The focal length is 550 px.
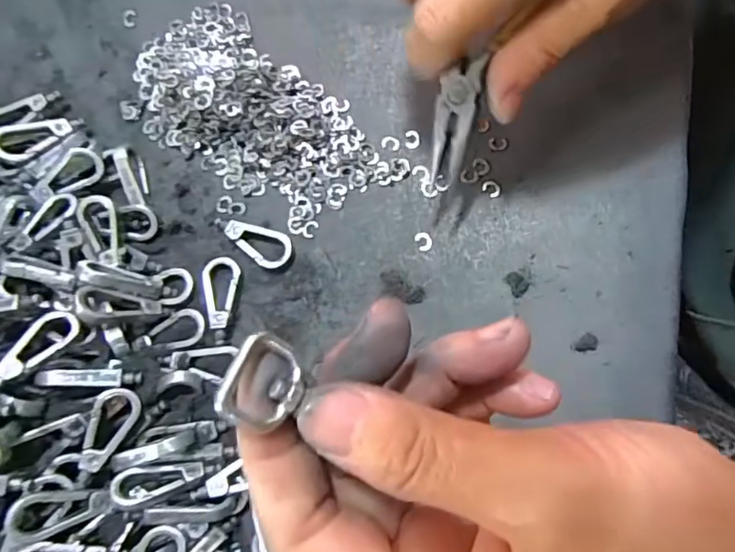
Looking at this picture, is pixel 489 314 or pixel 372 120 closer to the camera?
pixel 489 314

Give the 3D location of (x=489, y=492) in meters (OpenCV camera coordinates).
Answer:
(0.025, 0.044, 0.107)

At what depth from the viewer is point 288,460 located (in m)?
0.130

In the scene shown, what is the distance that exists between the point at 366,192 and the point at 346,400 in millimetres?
134

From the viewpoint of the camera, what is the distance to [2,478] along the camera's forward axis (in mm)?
209

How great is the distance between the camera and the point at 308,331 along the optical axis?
0.236 m

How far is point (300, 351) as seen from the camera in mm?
234

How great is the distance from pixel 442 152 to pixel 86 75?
0.619ft

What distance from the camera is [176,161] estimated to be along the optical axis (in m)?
0.266

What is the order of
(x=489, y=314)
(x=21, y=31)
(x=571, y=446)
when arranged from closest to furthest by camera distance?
(x=571, y=446), (x=489, y=314), (x=21, y=31)

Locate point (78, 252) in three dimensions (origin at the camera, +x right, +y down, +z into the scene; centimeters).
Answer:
(-11.7, -1.0, 24.5)

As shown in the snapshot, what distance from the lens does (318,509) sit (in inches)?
5.08

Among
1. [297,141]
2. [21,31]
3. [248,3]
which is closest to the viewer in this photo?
[297,141]

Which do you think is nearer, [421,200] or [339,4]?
[421,200]

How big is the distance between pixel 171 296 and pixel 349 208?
84 millimetres

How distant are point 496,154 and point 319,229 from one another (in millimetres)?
84

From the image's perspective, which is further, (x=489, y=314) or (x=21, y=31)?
(x=21, y=31)

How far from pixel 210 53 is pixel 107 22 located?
0.062m

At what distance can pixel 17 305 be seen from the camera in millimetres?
224

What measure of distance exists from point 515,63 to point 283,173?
0.113m

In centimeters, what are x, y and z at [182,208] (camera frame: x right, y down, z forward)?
(-8.1, -3.0, 26.0)

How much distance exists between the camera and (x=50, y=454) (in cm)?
22.4

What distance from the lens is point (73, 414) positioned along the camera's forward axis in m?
0.226
